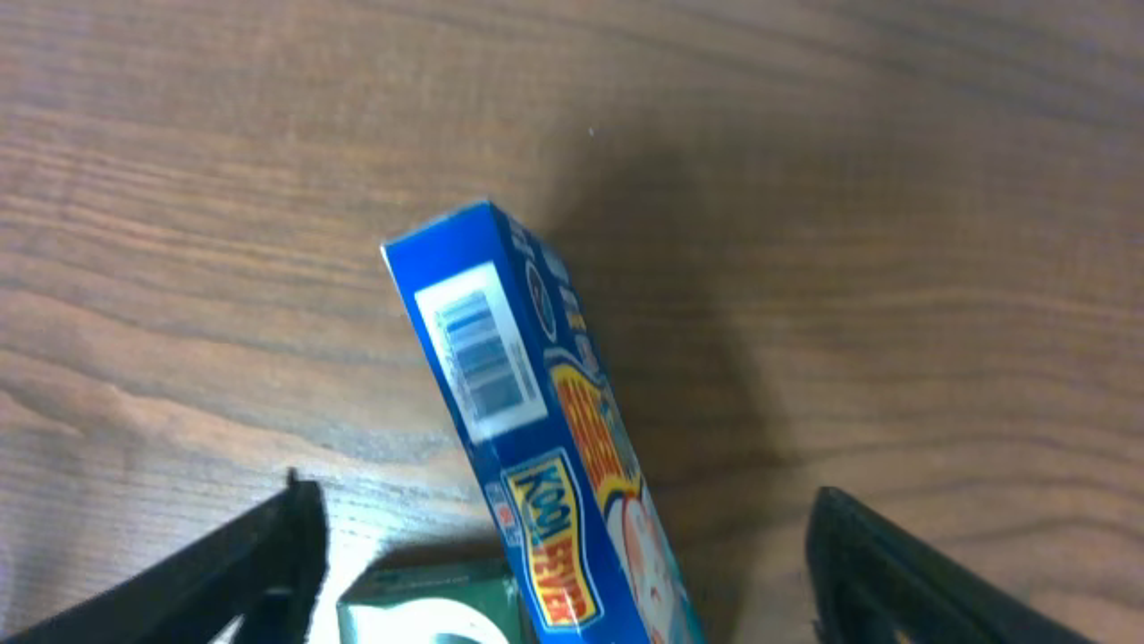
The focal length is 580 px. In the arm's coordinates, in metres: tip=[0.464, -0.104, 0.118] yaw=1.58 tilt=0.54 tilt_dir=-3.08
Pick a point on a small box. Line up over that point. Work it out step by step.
Small box: at (490, 297)
Spot straight below the gripper: (569, 505)
Offset right in the picture ~ -0.017 m
Offset up in the picture ~ 0.042 m
Picture right, in the arm's axes = (cos(yaw), sin(yaw)) = (cos(1.58), sin(1.58)) = (-0.009, 1.000)
Picture up, in the arm's axes = (-sin(yaw), cos(yaw)) = (-1.000, -0.009)
Move = offset right * picture right + offset up * picture up = -0.017 * (-0.009, 1.000) + 0.042 * (-1.000, -0.009) = (-0.042, -0.017) m
Target = tip + move = (0.464, -0.104) + (-0.042, -0.017) = (0.422, -0.121) m
Length of the move = sqrt((-0.042)**2 + (-0.017)**2) = 0.045 m
Lined up before moving (within 0.02 m)? 0.045 >= 0.02, so no
